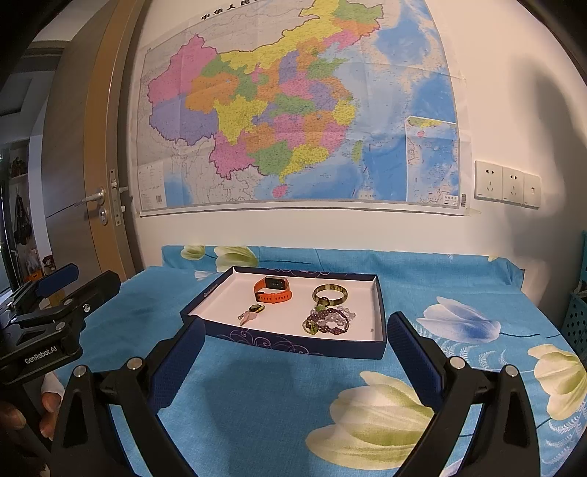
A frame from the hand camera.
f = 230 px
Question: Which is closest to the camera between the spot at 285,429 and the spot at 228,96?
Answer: The spot at 285,429.

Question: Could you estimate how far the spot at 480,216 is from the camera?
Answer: 38.8 cm.

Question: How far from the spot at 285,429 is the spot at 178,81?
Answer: 78.8 cm.

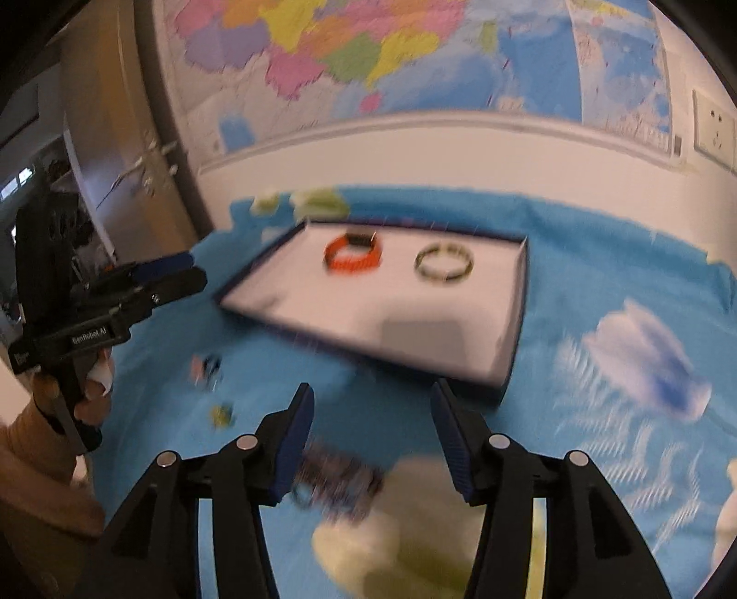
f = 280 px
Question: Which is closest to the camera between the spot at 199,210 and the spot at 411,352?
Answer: The spot at 411,352.

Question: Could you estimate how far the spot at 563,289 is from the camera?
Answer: 23.0 cm.

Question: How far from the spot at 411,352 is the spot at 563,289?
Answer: 16.7 cm.

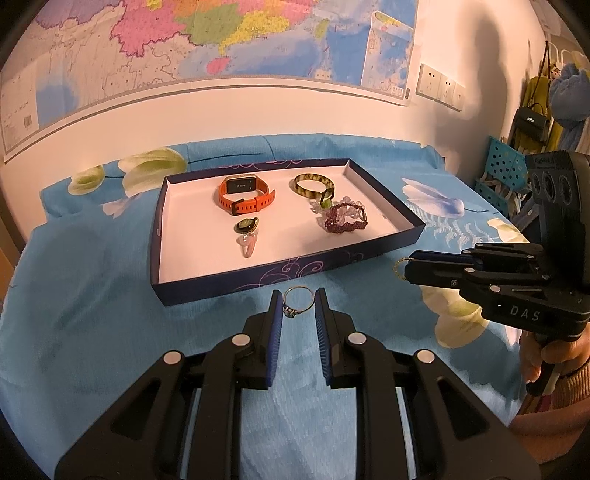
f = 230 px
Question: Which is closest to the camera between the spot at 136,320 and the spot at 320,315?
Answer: The spot at 320,315.

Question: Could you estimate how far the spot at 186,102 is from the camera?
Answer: 28.4 cm.

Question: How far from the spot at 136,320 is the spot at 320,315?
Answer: 16.0 cm.

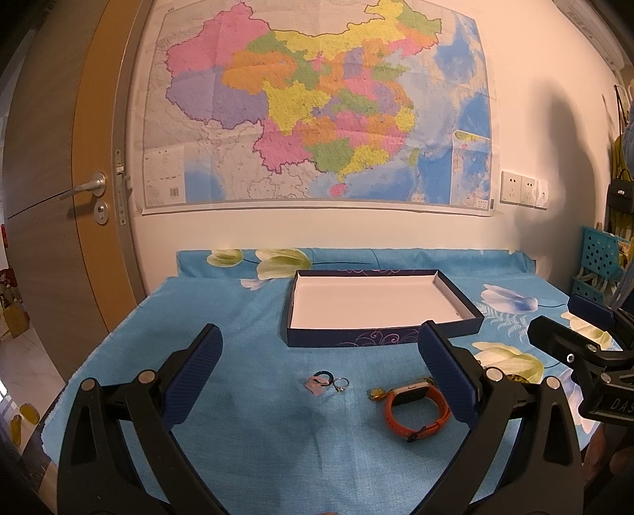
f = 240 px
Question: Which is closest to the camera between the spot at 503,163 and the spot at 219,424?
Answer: The spot at 219,424.

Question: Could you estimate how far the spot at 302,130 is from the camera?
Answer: 46.7 cm.

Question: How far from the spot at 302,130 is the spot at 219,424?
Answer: 52.0 cm.

